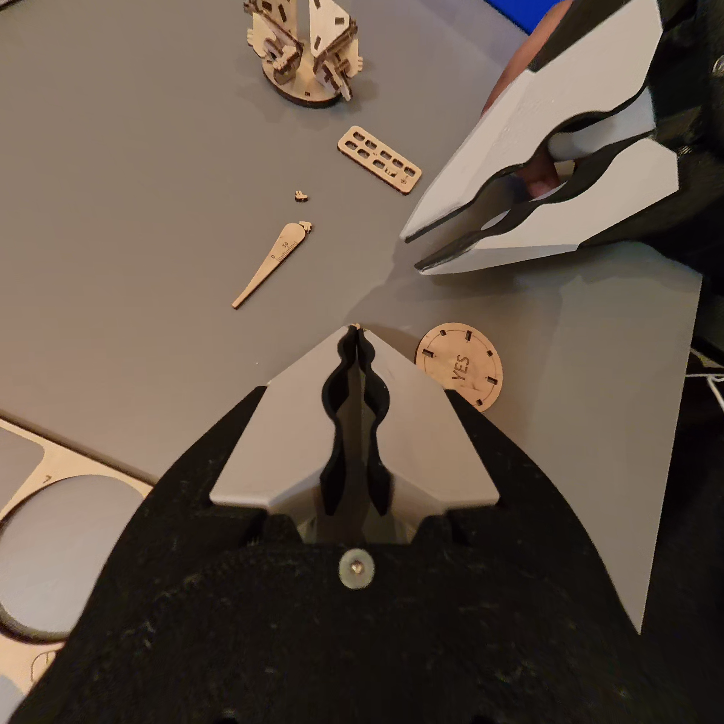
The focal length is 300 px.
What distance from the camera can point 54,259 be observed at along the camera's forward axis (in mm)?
136

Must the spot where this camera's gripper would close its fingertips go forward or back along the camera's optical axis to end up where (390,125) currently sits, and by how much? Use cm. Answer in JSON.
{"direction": "forward", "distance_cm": 5.6}

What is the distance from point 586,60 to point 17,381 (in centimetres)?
23.7

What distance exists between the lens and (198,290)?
0.486ft

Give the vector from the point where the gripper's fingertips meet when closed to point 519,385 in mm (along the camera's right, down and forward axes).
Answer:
(92, 28, 25)

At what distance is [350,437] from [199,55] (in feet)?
0.804

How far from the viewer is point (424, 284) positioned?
18.1cm

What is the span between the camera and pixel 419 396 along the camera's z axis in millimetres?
93

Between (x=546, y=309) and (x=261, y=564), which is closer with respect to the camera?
(x=261, y=564)

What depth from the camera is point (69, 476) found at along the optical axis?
0.115 m

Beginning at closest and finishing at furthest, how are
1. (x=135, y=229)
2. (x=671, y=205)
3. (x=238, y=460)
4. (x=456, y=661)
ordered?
(x=456, y=661) → (x=238, y=460) → (x=671, y=205) → (x=135, y=229)

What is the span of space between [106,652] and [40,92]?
247mm

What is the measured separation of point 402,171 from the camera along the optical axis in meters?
0.196

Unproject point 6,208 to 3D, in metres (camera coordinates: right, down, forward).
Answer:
(-0.160, -0.069, 0.137)

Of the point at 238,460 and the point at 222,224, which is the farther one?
the point at 222,224

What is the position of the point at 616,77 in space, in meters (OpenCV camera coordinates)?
(0.086, -0.096, 0.102)

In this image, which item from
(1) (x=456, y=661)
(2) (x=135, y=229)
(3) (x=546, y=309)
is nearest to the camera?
(1) (x=456, y=661)

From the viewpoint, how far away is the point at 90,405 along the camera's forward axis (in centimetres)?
12.5

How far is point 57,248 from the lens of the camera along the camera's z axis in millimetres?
138

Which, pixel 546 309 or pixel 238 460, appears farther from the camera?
pixel 546 309

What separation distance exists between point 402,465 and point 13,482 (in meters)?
0.146

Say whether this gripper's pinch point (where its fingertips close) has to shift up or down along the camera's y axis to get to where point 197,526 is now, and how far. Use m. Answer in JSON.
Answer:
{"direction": "down", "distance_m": 0.047}

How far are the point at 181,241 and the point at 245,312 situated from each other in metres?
0.048

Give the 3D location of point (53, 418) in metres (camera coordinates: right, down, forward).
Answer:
(-0.123, 0.022, 0.121)

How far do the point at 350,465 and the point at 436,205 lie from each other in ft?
0.385

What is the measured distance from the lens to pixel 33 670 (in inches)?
3.90

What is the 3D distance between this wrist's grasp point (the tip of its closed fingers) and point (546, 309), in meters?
0.130
